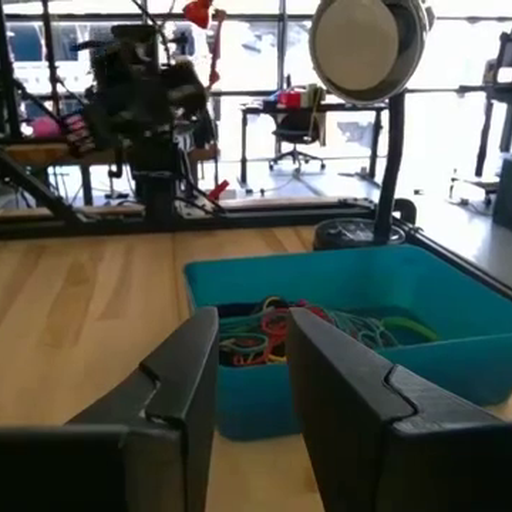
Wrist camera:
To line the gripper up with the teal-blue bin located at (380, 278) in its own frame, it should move 16.7 cm to the right and 14.5 cm down.
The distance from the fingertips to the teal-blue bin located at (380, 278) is 42.9 cm.
